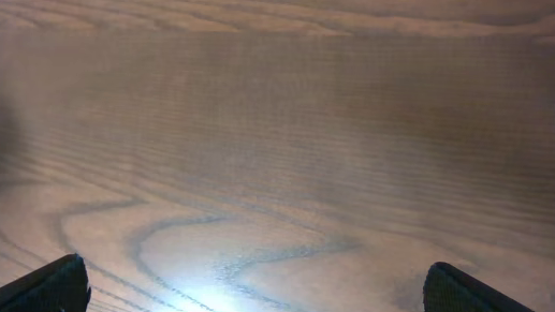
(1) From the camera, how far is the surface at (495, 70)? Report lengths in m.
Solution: around 0.285 metres
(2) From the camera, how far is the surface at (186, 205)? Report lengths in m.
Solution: around 0.310 metres
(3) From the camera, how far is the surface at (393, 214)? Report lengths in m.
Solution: around 0.275 metres
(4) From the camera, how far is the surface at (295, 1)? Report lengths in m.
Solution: around 0.337 metres
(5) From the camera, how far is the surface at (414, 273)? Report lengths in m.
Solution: around 0.262 metres
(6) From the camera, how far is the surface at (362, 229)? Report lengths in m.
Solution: around 0.276 metres
